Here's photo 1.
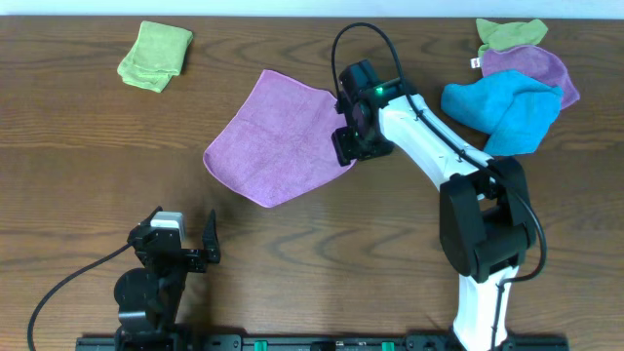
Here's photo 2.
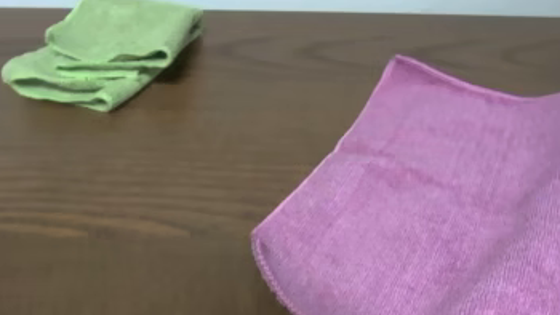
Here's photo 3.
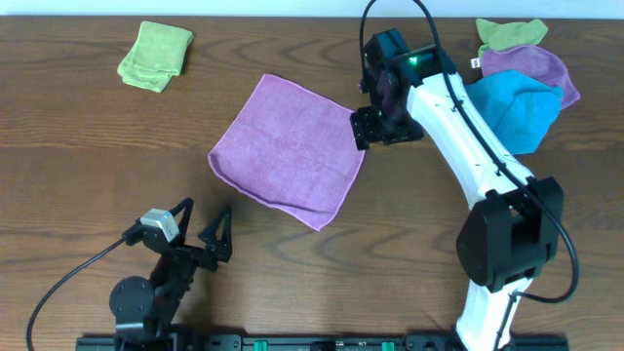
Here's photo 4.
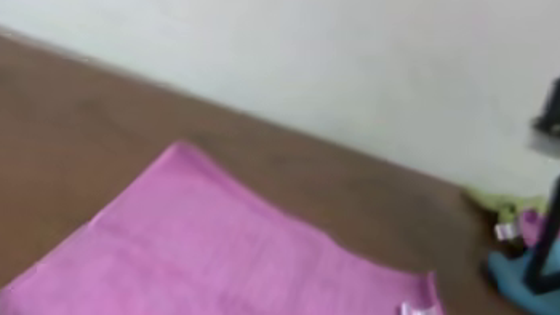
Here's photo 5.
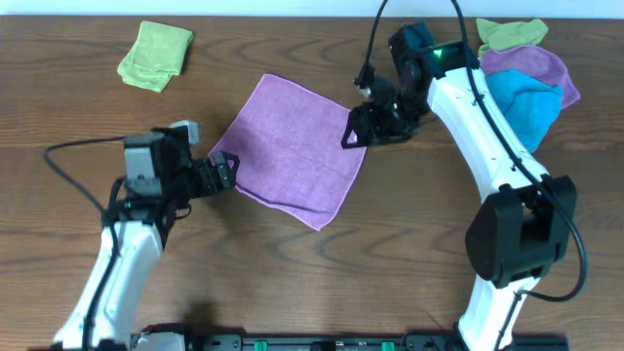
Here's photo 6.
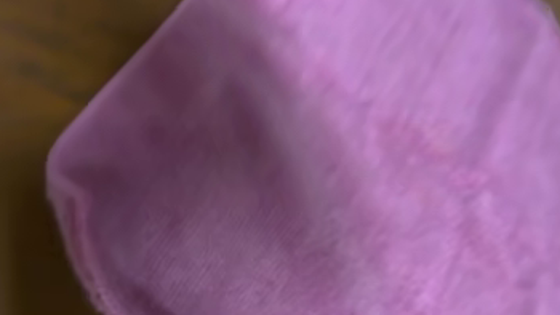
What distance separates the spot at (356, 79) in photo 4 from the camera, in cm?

71.9

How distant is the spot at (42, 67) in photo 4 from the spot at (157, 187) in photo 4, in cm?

19.1

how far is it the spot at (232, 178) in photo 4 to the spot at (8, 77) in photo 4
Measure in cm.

22.7

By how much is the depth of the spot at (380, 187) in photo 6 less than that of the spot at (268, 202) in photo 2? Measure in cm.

9.6

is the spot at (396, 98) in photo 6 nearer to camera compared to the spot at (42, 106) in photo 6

no

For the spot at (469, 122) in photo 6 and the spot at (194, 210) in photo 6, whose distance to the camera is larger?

spot at (469, 122) in photo 6

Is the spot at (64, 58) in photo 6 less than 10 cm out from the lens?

no

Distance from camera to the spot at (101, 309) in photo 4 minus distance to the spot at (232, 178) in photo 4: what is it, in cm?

-20.6

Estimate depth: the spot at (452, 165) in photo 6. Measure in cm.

27.8

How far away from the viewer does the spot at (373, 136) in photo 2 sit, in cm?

41.4

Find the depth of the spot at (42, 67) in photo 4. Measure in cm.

53.4

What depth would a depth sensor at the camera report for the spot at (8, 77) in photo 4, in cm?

49.1

